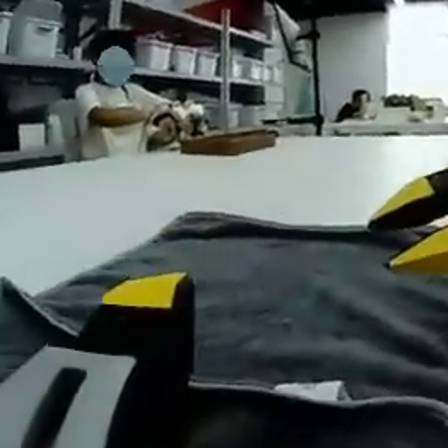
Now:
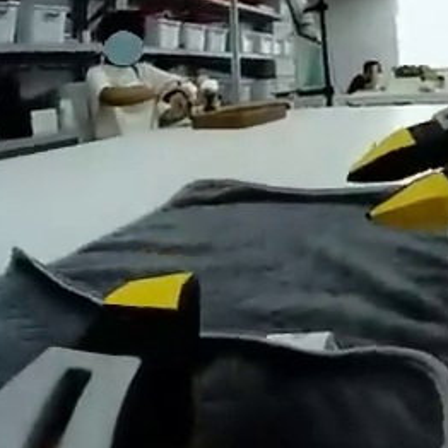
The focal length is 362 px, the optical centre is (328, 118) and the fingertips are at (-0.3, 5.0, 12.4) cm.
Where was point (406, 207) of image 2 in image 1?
[423, 259]
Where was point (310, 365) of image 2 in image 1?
[323, 416]
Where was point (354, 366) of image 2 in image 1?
[369, 417]
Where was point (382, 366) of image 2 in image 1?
[398, 416]
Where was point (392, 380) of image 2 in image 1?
[409, 429]
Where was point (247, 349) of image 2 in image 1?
[253, 401]
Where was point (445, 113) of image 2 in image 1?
out of view
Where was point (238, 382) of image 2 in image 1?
[248, 434]
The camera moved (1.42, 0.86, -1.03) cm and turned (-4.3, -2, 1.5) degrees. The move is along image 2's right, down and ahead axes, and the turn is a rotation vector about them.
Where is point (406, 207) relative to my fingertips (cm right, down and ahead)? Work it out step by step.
Match in image 1: (423, 259)
Lens distortion: too large to triangulate
Depth by eye ≈ 18.2 cm
Right of the camera ≈ 4.1 cm
Down from the camera ≈ 4.7 cm
Offset = (right, down, depth) - fingertips = (4.1, 4.7, 18.2) - (-0.3, 5.0, 12.4) = (4.4, -0.3, 5.8) cm
If I closed now, would that point be between the fingertips? no
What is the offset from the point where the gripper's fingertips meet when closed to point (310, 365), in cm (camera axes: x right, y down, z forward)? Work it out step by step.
Match in image 1: (323, 416)
Lens distortion: too large to triangulate
Depth by eye ≈ 14.4 cm
Right of the camera ≈ -0.9 cm
Down from the camera ≈ 11.8 cm
Offset = (right, down, depth) - fingertips = (-0.9, 11.8, 14.4) - (-0.3, 5.0, 12.4) = (-0.6, 6.8, 2.0) cm
If I closed now, would that point be between the fingertips? no
